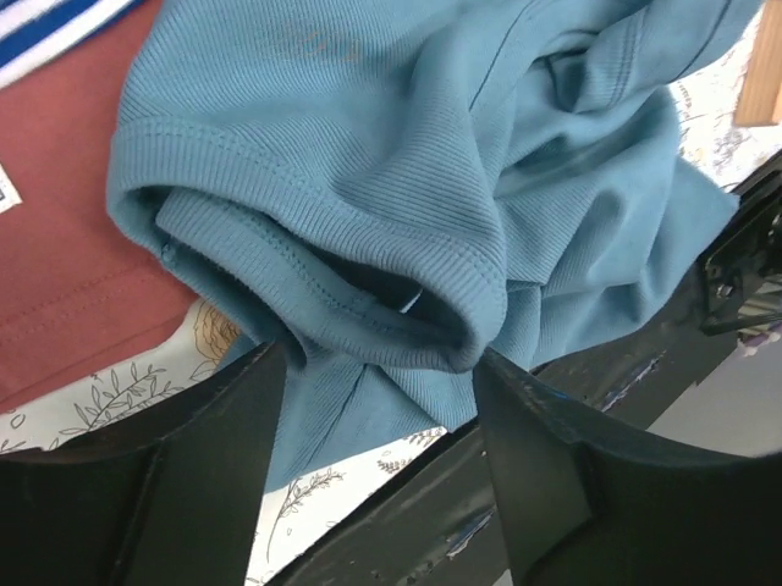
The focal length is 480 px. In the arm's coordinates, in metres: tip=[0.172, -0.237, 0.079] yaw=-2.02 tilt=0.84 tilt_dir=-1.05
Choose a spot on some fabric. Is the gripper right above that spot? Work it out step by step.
Fabric: at (326, 161)
Going straight down, the gripper lands at: (376, 355)
Offset right in the image ~ -0.009 m
Offset up in the image ~ 0.059 m
Image right, in the arm's axes = (cos(yaw), sin(yaw)) = (cos(-2.02), sin(-2.02)) = (-0.434, -0.901)
Image up, in the arm's axes = (-sin(yaw), cos(yaw)) = (0.901, -0.434)
Move = offset right * image right + offset up * image up = -0.009 * (-0.434, -0.901) + 0.059 * (0.901, -0.434) = (0.057, -0.017) m
New position = tip + move = (0.172, -0.237) + (0.057, -0.017) = (0.229, -0.254) m
Distance to move = sqrt(0.057**2 + (-0.017)**2) = 0.059 m
Lined up (within 0.02 m)? 0.059 >= 0.02, so no
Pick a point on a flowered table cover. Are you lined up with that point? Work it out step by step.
Flowered table cover: at (297, 513)
Going straight down, the gripper lands at: (376, 355)
Offset right in the image ~ -0.004 m
Offset up in the image ~ -0.095 m
Image right, in the arm's axes = (cos(yaw), sin(yaw)) = (cos(-2.02), sin(-2.02)) = (-0.434, -0.901)
Image up, in the arm's axes = (-sin(yaw), cos(yaw)) = (0.901, -0.434)
Move = offset right * image right + offset up * image up = -0.004 * (-0.434, -0.901) + (-0.095) * (0.901, -0.434) = (-0.084, 0.045) m
New position = tip + move = (0.172, -0.237) + (-0.084, 0.045) = (0.088, -0.192) m
Distance to move = sqrt((-0.084)**2 + 0.045**2) = 0.095 m
Lined up (within 0.02 m)? 0.095 >= 0.02, so no
